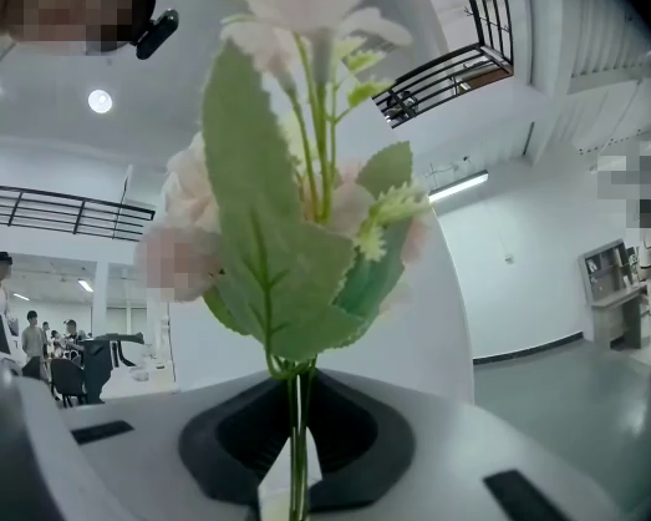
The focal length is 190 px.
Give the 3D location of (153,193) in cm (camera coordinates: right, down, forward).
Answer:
(-414.5, -174.8, 337.2)

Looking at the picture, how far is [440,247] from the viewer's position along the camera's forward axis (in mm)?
213

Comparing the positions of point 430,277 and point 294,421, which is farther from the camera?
point 430,277

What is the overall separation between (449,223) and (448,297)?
3.058 meters

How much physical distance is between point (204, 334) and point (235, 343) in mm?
247

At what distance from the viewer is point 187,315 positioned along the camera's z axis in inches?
28.24

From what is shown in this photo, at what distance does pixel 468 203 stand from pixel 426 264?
3.192 m

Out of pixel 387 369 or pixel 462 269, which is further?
pixel 462 269

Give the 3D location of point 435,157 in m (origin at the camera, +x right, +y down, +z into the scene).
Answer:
(1.363, -1.260, 2.041)

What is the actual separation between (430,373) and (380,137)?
0.347 meters

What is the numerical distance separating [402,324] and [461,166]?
10.036ft

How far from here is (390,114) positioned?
2.221 metres

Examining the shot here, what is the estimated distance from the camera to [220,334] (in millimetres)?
490

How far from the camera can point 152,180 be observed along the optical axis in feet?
10.912

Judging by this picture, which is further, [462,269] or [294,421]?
[462,269]

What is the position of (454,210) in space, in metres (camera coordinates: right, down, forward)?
(1.992, -0.783, 2.611)

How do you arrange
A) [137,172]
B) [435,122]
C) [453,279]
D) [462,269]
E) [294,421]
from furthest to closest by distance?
[137,172] > [462,269] > [435,122] > [453,279] > [294,421]

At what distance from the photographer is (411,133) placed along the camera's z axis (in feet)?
6.272

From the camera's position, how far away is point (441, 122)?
171.5 centimetres

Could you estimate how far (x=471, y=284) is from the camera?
2329 mm

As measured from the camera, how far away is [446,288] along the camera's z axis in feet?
0.662

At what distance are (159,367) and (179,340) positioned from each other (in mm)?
326

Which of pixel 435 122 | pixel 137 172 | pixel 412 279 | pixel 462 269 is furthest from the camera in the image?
pixel 137 172
